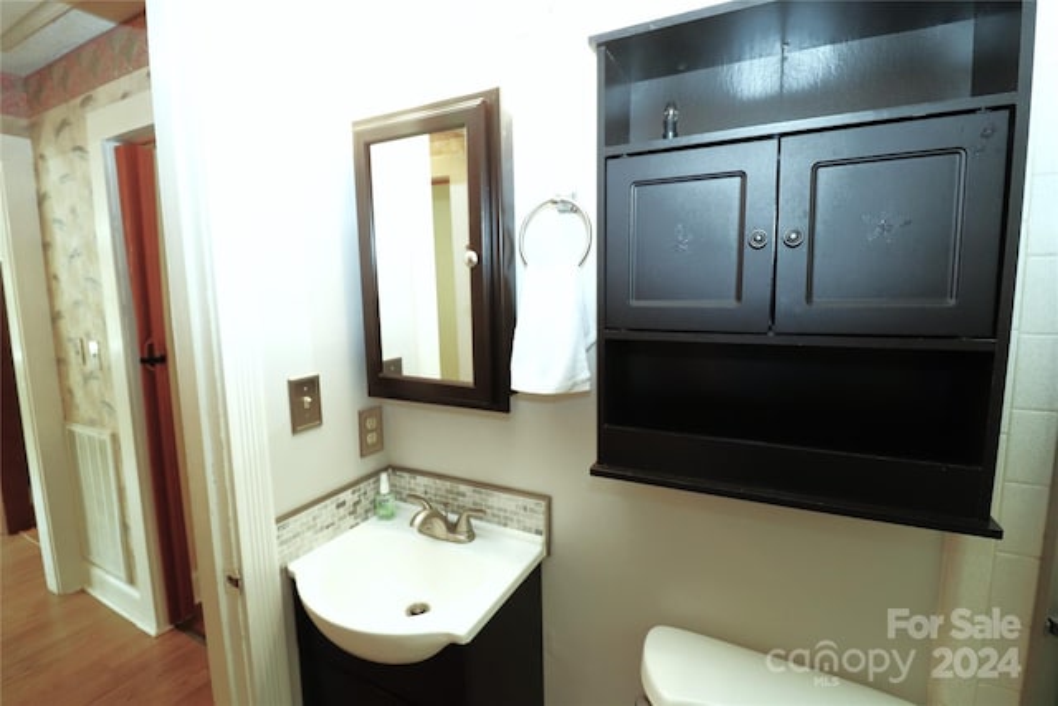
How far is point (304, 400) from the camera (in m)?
1.20
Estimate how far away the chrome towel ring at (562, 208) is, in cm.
109.2
